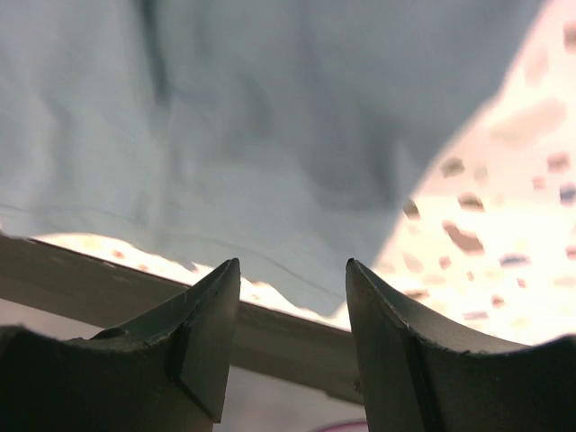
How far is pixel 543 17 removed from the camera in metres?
0.121

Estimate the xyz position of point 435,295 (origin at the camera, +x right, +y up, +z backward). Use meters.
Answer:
(0.093, -0.049, -0.234)

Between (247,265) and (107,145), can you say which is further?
(247,265)

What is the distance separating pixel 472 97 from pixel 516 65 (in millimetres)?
18

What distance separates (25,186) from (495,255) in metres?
0.299

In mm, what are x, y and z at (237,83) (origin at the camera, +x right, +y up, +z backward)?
(-26, 62, -158)

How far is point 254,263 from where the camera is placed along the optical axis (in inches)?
9.63

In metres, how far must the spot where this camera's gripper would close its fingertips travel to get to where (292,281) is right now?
0.104

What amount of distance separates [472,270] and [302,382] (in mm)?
218

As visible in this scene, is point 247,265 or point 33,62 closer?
point 33,62

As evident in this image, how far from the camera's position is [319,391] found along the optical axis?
36.2 cm

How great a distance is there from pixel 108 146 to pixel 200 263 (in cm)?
10.1

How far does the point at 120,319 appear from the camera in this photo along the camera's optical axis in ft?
1.096

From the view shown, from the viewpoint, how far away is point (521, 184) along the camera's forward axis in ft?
0.546

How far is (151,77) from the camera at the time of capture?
0.533 feet

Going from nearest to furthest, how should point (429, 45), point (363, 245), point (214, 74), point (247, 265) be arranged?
point (429, 45), point (214, 74), point (363, 245), point (247, 265)

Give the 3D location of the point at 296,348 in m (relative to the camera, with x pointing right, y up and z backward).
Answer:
(0.001, -0.111, -0.310)

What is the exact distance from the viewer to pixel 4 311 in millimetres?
376

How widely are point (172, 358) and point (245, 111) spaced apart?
126 millimetres

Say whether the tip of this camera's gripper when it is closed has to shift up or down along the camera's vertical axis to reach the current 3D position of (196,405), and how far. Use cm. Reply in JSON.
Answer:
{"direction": "down", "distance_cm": 2.5}

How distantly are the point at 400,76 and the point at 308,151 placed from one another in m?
0.055

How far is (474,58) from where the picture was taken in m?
0.132

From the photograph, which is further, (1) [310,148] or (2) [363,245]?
(2) [363,245]

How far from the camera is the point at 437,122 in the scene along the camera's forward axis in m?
0.152

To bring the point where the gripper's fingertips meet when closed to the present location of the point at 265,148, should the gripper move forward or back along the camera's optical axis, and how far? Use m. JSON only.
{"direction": "forward", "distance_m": 0.029}

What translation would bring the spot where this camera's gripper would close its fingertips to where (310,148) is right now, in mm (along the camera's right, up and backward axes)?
(9, 54, -25)

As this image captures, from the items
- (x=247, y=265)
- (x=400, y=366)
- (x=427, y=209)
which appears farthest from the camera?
(x=247, y=265)
